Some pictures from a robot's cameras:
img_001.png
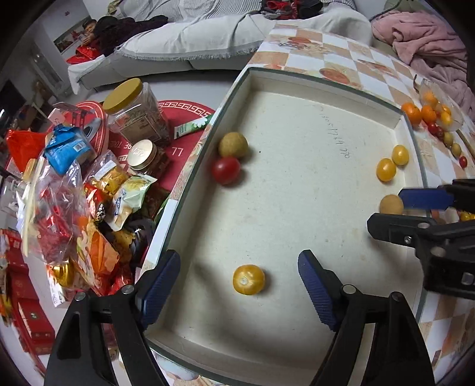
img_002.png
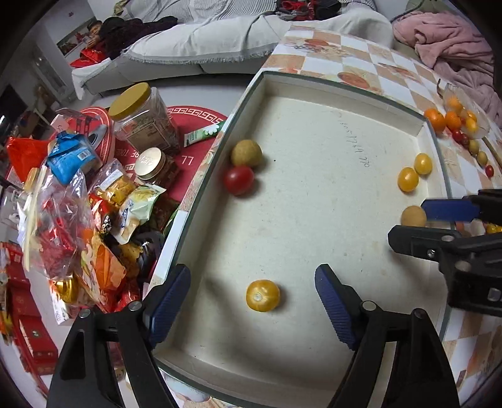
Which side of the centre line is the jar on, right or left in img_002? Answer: left
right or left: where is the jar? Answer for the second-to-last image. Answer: left
